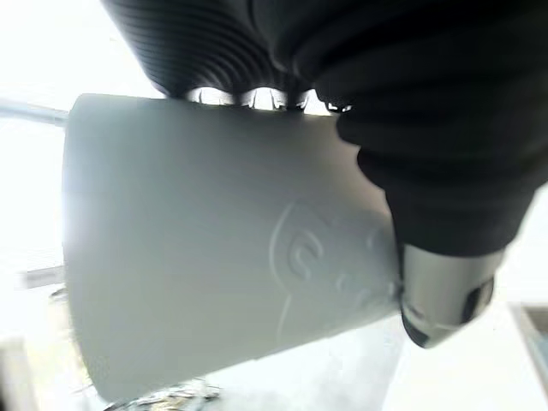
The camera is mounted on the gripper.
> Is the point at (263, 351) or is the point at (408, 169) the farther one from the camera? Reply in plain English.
That would be the point at (263, 351).
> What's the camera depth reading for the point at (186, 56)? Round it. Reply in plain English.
Roughly 0.07 m from the viewpoint.
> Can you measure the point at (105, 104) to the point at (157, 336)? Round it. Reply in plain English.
The distance is about 0.06 m.
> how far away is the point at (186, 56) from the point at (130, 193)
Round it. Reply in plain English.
About 0.04 m.
